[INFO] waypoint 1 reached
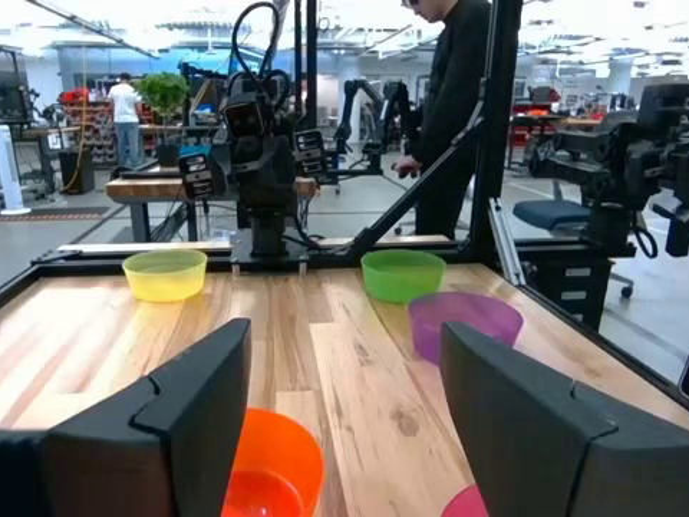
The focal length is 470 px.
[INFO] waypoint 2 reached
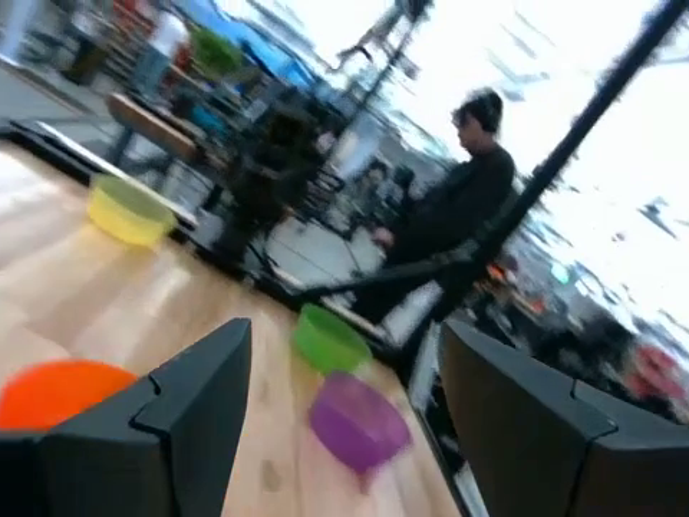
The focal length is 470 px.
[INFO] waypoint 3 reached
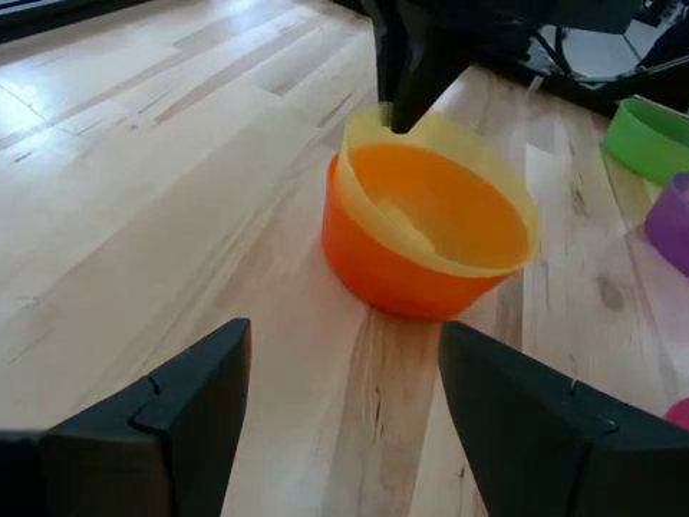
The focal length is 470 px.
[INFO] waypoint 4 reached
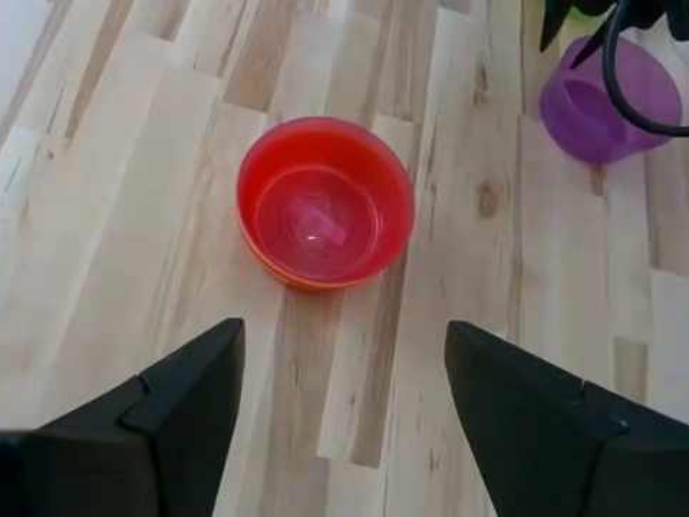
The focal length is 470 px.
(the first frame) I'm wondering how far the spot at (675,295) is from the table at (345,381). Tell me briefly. I'd say 340 cm.
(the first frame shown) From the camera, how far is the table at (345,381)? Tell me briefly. Approximately 45 cm.
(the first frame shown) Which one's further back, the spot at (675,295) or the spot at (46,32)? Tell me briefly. The spot at (46,32) is the farther one.
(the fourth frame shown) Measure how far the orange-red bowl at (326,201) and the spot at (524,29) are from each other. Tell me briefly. roughly 30 cm
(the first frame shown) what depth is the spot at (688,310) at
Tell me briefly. It's roughly 287 cm from the lens.
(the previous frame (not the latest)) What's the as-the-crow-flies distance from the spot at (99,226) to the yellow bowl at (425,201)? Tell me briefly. It comes to 19 cm.
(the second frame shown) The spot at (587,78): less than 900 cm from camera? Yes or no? yes
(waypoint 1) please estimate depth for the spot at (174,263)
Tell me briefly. Roughly 70 cm from the viewpoint.
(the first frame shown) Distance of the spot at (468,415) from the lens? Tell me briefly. Roughly 9 cm from the viewpoint.
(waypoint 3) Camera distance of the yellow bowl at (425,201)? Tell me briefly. It's 30 cm away.
